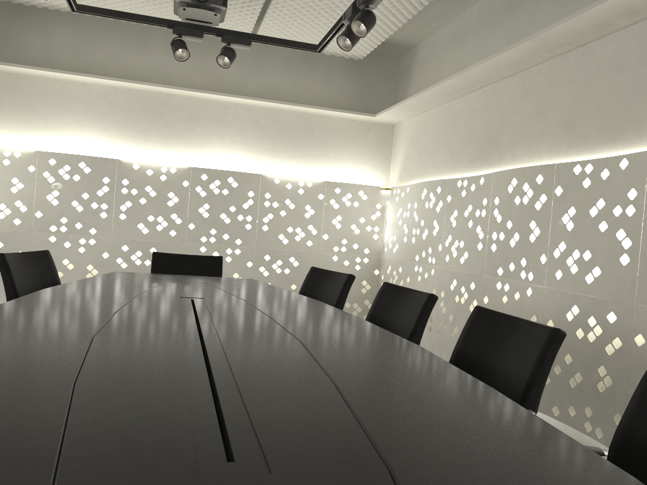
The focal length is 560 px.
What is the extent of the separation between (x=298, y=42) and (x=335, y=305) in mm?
1688

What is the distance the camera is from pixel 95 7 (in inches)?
123

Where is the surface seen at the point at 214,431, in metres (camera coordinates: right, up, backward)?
(-0.16, -0.28, -0.82)

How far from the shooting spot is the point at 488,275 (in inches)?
137

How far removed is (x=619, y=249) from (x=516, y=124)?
4.00ft

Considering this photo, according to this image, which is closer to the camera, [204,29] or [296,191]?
[204,29]

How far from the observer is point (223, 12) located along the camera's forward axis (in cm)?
355

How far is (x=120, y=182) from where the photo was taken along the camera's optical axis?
15.2 feet

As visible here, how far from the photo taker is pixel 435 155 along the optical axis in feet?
14.7

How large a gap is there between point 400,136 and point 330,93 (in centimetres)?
77

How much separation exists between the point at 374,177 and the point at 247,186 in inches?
48.7

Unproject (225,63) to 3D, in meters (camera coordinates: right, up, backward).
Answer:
(-0.58, 1.06, -3.32)

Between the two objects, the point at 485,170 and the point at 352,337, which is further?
the point at 485,170

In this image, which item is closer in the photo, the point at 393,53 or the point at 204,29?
the point at 204,29

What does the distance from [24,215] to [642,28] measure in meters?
4.33

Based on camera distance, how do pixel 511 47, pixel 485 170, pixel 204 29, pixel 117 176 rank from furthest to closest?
pixel 117 176 → pixel 485 170 → pixel 204 29 → pixel 511 47

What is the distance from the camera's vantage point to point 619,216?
249 cm

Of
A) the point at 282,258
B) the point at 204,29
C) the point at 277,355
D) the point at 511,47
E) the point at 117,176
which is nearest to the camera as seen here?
the point at 277,355

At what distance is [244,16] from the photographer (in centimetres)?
413

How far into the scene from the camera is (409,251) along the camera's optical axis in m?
4.65

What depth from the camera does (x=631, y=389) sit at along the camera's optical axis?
2357 millimetres

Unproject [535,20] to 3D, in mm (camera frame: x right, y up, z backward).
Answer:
(1253, 1313, -3312)

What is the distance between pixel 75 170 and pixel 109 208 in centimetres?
39
